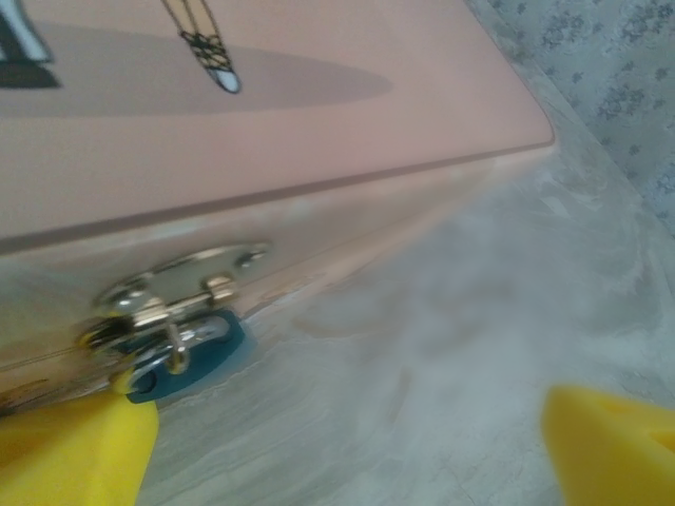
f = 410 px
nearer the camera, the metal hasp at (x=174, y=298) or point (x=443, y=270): the metal hasp at (x=174, y=298)
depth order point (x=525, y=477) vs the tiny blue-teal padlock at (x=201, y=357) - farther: point (x=525, y=477)
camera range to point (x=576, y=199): 356 millimeters
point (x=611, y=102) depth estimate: 487 millimeters
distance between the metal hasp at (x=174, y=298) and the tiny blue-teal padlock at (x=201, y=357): 18 millimeters
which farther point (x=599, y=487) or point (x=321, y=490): point (x=321, y=490)
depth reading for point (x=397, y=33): 90 millimeters
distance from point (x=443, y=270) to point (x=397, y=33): 136 millimeters
